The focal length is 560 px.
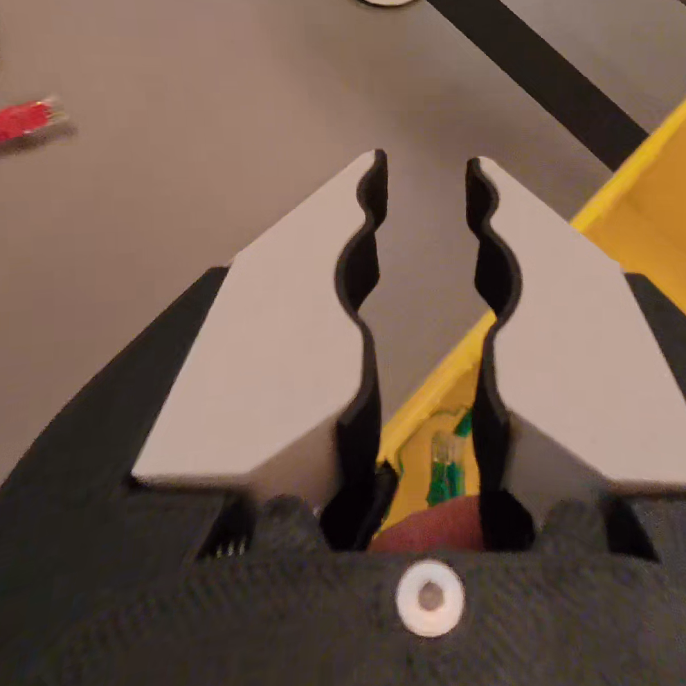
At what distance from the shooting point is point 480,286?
112mm

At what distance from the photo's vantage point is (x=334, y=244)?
10.0cm

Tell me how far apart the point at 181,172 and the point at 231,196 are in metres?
0.027

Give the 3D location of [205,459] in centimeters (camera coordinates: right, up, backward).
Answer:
(-1.5, -1.2, -7.3)

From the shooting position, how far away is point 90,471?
0.074 m

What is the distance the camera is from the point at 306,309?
0.089 meters

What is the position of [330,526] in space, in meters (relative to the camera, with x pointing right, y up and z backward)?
(-0.002, -0.066, -0.239)

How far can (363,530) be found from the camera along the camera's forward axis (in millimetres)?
218

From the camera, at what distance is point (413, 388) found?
27.5 centimetres

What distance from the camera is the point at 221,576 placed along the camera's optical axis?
0.059 m

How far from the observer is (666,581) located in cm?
5.4

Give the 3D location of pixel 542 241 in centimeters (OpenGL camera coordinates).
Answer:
(3.6, 1.8, -9.5)

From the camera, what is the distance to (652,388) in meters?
0.072
